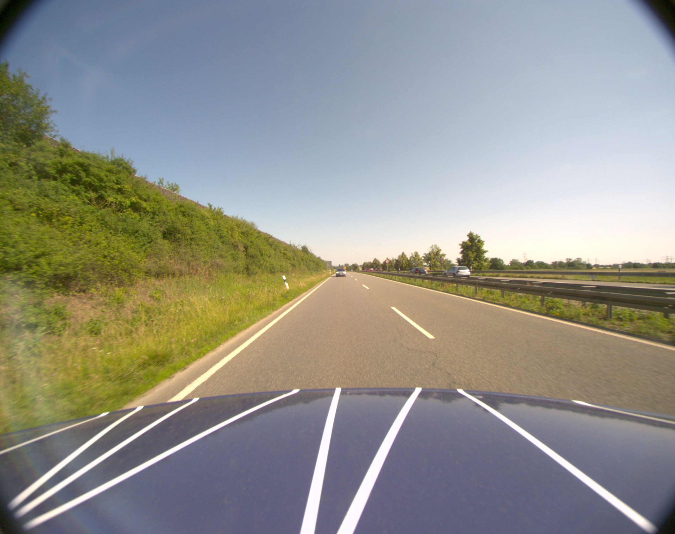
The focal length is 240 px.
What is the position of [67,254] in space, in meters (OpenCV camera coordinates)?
(-7.04, -0.38, 6.14)

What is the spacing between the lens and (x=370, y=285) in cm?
2012

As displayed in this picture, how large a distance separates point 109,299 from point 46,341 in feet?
7.46

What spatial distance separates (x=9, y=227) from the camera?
5.27 m

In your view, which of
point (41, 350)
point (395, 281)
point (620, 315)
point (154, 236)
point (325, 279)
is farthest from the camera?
point (325, 279)

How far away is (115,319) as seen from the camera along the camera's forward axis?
6.35 m

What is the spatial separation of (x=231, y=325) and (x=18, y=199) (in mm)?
6264

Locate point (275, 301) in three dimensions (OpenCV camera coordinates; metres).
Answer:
(-2.74, 1.37, 10.21)

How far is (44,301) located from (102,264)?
1.90 meters

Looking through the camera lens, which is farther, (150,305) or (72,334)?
(150,305)

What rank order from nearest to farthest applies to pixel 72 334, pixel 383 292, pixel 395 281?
pixel 72 334 → pixel 383 292 → pixel 395 281

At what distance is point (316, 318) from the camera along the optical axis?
797cm

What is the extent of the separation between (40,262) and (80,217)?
251 cm

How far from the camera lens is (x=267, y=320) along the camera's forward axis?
779 centimetres

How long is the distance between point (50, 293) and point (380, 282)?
863 inches

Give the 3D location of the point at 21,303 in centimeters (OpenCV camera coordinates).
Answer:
(-596, 64, 445)

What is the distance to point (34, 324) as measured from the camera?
4.68 metres

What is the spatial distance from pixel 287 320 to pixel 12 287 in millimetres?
6017

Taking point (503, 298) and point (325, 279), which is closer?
point (503, 298)

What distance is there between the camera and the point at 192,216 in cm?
1208

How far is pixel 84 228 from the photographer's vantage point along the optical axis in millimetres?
7418

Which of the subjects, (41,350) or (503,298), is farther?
(503,298)

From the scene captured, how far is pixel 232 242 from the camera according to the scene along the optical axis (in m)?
16.7
